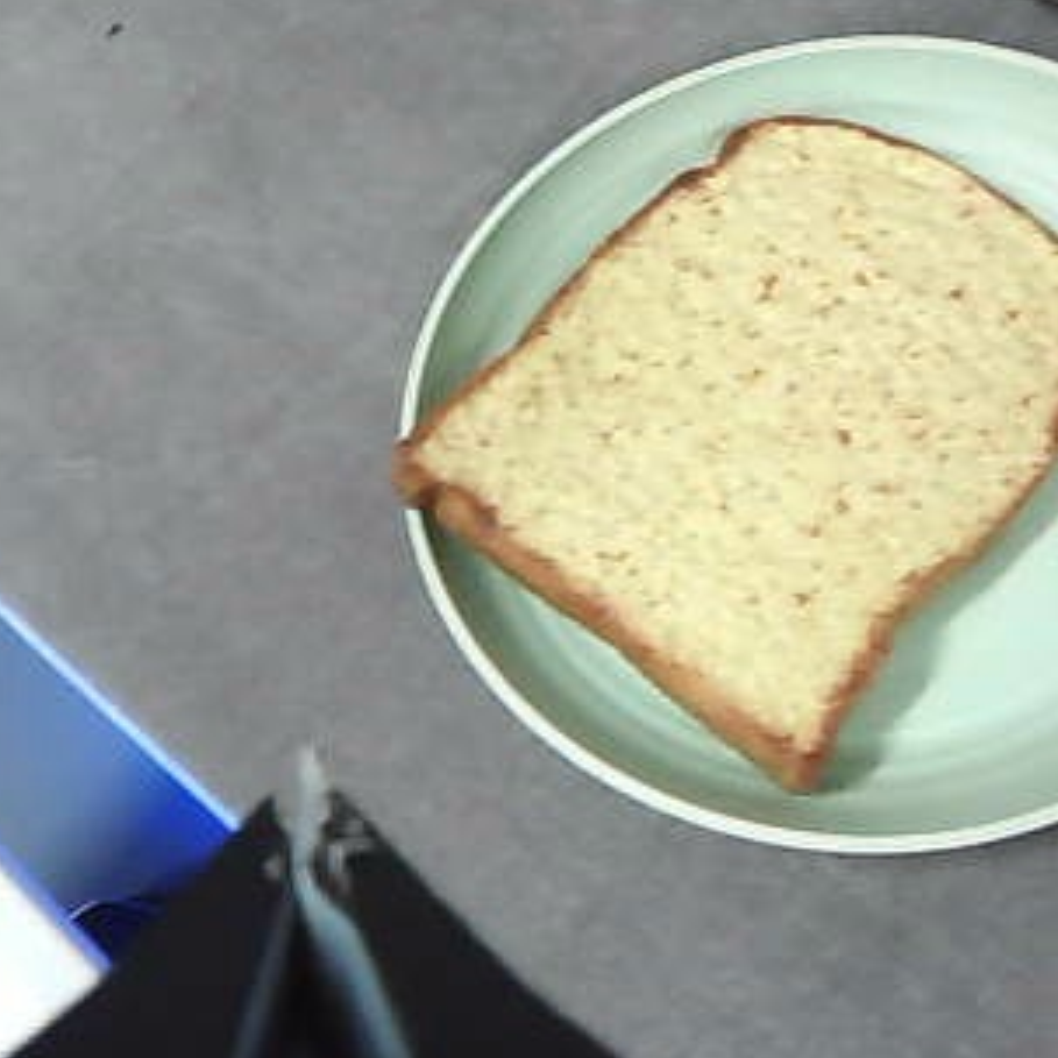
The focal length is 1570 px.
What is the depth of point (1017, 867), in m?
0.33
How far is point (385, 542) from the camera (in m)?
0.40
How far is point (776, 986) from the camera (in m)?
0.33
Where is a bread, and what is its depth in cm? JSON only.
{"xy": [804, 382], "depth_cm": 35.4}
